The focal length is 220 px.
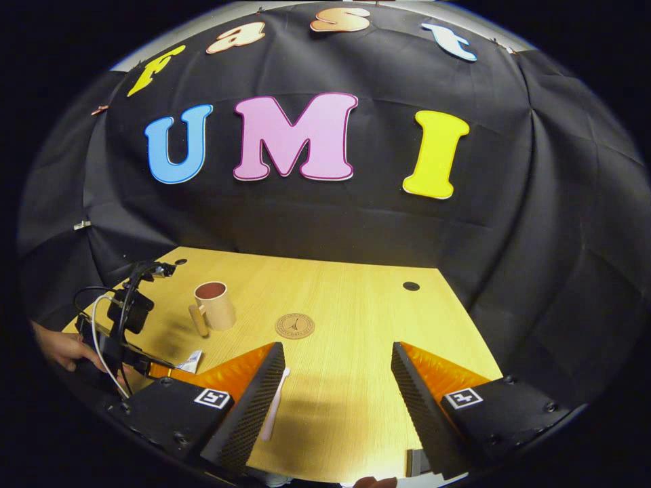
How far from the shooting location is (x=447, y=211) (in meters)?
0.604

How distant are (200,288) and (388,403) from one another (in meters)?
0.442

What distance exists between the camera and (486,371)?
0.274 metres

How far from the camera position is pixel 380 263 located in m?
0.739

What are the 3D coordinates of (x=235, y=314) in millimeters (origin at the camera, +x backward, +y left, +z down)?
(-465, 216, 188)

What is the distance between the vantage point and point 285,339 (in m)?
0.398

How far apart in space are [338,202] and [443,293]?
439 millimetres

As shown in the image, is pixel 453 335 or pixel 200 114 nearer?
pixel 453 335

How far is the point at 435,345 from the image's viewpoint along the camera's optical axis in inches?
14.62

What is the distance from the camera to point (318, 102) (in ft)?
1.549

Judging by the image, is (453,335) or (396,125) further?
(396,125)

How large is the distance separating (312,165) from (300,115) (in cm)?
17.0

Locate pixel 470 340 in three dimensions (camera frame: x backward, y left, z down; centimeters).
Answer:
(-36.8, -33.1, 24.8)

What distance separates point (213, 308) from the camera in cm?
38.4

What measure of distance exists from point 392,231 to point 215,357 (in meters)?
0.619

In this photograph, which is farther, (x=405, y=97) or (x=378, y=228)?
(x=378, y=228)

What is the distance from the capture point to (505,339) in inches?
21.34

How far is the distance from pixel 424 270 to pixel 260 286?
0.531 m

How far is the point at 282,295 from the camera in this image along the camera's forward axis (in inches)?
21.46

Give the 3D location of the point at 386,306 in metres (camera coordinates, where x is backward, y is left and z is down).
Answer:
(-0.503, -0.149, 0.173)

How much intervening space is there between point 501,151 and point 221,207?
3.167 ft
